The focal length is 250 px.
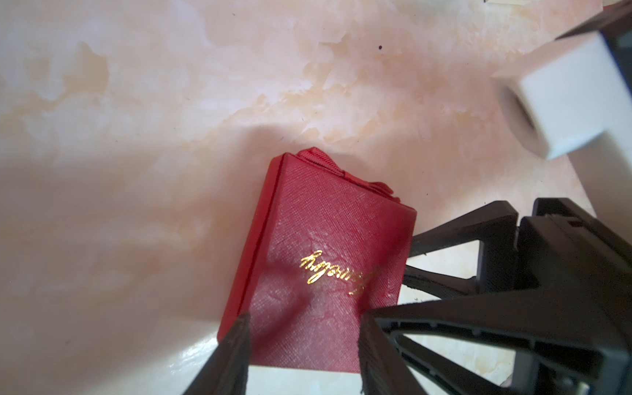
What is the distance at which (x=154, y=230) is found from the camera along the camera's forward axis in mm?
115

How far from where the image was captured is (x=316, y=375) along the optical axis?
15.8 cm

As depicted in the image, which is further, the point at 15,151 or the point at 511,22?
the point at 511,22

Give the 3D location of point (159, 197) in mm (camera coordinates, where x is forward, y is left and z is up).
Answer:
(116, 76, 0)

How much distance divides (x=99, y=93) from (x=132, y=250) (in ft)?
0.223

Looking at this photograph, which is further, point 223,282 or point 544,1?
point 544,1

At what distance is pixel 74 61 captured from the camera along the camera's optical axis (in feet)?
0.324

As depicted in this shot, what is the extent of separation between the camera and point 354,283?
0.116m

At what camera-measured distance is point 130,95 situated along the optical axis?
10.9 centimetres

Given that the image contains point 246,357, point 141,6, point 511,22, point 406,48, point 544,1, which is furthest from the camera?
point 544,1

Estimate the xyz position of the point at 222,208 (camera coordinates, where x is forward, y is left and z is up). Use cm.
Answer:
(12.9, 5.0, -0.5)

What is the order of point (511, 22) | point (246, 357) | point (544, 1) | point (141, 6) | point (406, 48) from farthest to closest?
point (544, 1) → point (511, 22) → point (406, 48) → point (141, 6) → point (246, 357)

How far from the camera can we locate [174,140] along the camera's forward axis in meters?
0.118

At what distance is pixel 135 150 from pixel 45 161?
3.1 centimetres

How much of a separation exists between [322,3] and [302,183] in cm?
12.6

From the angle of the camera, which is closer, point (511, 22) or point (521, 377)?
point (521, 377)

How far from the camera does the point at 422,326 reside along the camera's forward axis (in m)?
0.113

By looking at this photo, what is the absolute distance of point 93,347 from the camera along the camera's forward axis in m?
0.105

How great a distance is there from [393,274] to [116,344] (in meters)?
0.131

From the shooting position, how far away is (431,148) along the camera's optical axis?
21.0 cm

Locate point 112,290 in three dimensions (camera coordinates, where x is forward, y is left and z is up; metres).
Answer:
(0.108, 0.091, -0.038)

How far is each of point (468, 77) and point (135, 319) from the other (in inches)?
12.08

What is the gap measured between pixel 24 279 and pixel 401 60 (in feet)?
0.810
